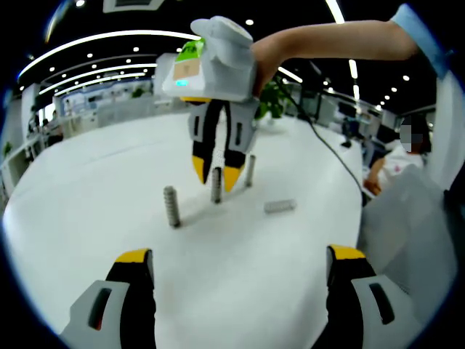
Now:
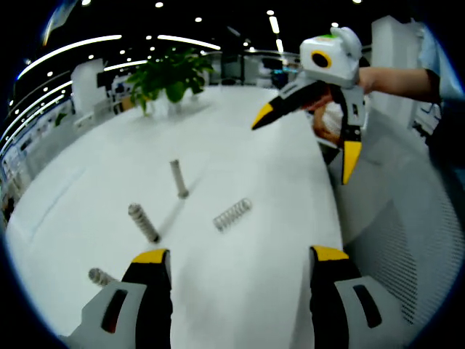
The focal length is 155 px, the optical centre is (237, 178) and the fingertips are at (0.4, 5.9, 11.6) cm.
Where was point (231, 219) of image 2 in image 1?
[278, 211]
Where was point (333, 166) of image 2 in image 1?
[366, 207]
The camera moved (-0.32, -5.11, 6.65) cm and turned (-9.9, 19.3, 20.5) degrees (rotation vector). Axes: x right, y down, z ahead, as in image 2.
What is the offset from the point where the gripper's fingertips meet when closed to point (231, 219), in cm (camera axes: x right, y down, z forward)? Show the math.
In image 1: (278, 211)
Lens distortion: small
Corrected for the turn = (278, 211) rotated by (9.9, -19.3, -20.5) degrees = (229, 177)
Shift in y = 177 - 219 = -42 px
Pixels from centre = 177 - 178 = -1 px
Depth = (focal length * move down - pixels from centre * move ahead) / shift = (155 * (-5.11) - (-1) * 6.65) / (-42) = (-792.05 - (-6.65)) / (-42) = -785.4 / (-42) = 18.7 cm
Right of the camera ≈ -0.7 cm
Down from the camera ≈ 5.2 cm
From the fingertips = (right, down, depth) - fingertips = (-0.7, 5.2, 18.7) - (0.4, 5.9, 11.6) = (-1.1, -0.7, 7.1) cm
Would closing now pinch that exact spot? no
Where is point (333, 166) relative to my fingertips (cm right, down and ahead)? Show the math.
In image 1: (366, 207)
Lens distortion: too large to triangulate
Depth ≈ 26.4 cm
Right of the camera ≈ 19.1 cm
Down from the camera ≈ -2.2 cm
From the fingertips = (right, down, depth) - fingertips = (19.1, -2.2, 26.4) - (0.4, 5.9, 11.6) = (18.7, -8.1, 14.8) cm
Would closing now pinch that exact spot? no
